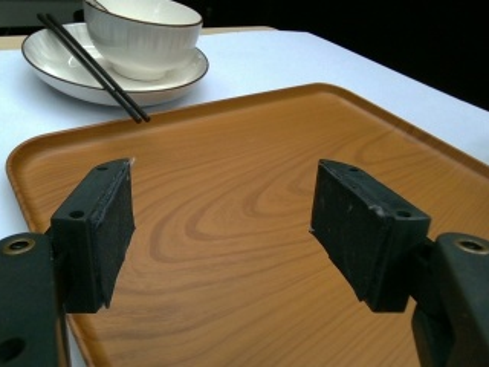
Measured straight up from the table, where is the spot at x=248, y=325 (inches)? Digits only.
0

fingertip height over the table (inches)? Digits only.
3

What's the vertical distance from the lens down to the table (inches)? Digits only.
6

